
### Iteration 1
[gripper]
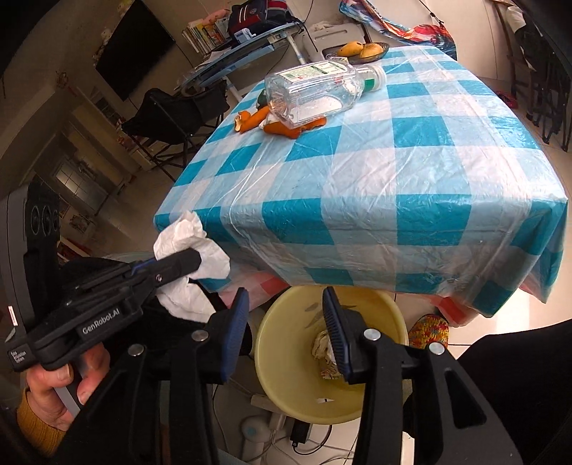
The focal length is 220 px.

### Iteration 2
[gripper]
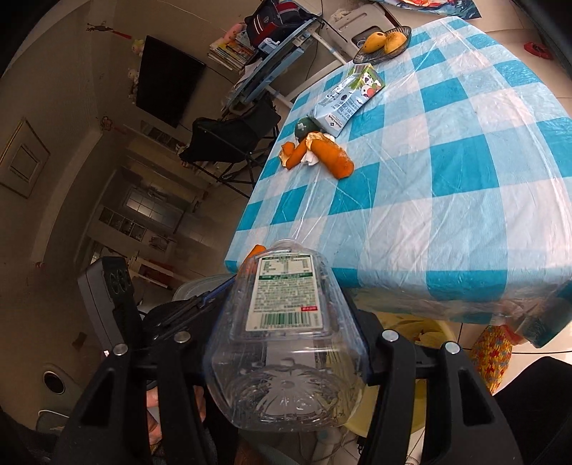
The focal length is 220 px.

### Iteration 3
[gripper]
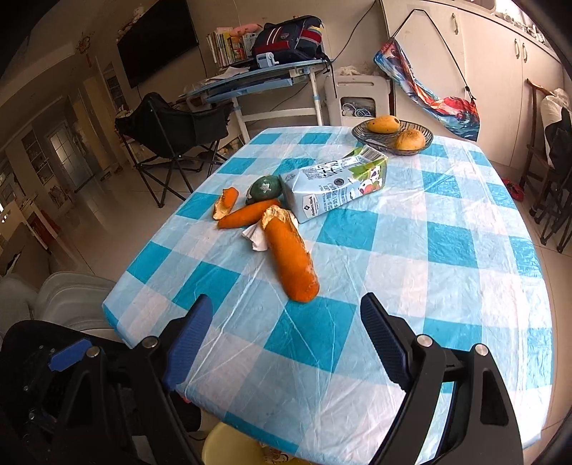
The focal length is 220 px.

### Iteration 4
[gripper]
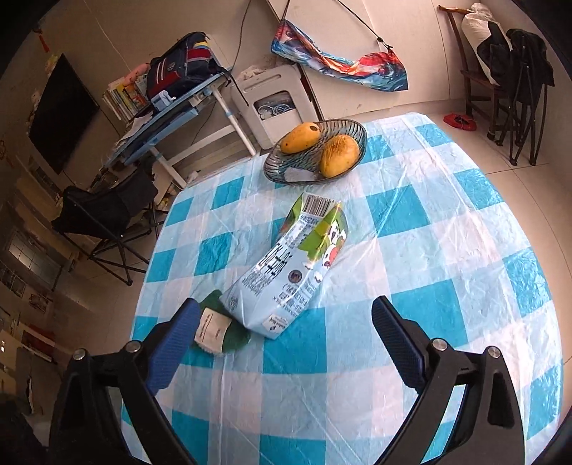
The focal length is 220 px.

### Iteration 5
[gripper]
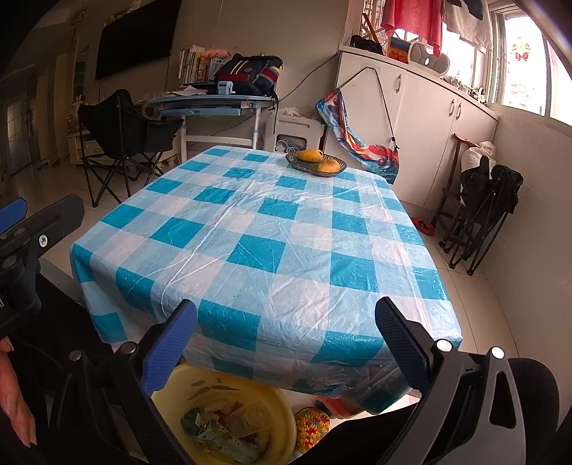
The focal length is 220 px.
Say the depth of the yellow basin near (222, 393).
About 35.3 cm.

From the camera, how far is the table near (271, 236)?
About 27.1 cm.

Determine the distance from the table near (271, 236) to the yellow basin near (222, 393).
About 34.6 cm.

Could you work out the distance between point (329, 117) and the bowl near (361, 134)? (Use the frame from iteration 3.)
About 93.5 cm.

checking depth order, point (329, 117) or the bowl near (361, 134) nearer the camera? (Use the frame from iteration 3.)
The bowl near (361, 134).

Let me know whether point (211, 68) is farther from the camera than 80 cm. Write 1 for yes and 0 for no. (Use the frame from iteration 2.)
1

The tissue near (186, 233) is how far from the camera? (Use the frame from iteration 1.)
About 15.4 cm.

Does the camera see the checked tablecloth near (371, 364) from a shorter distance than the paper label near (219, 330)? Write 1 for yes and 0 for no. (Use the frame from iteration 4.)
1

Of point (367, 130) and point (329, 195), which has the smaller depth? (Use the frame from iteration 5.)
Point (329, 195).

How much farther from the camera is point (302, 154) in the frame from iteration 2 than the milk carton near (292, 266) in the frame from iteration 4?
15.6 cm.

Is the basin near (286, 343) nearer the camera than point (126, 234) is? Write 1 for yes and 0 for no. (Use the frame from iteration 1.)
1

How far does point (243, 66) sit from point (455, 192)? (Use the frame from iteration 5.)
About 152.3 cm.

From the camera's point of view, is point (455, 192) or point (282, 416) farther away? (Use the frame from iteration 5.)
Point (455, 192).

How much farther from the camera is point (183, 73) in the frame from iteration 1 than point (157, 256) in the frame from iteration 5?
117.0 cm.

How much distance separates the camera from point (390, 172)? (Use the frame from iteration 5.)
About 119.2 cm.

